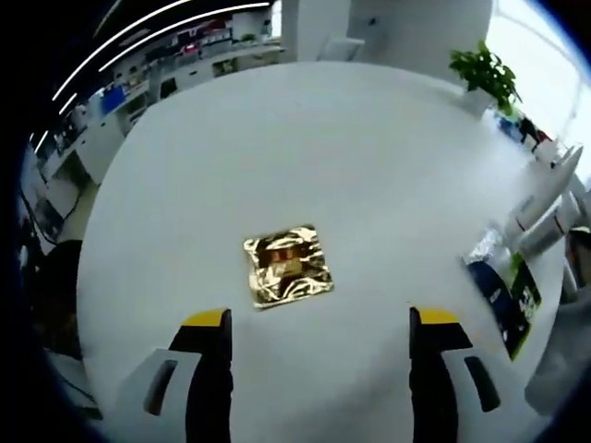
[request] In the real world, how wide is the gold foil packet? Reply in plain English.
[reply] About 6.3 cm.
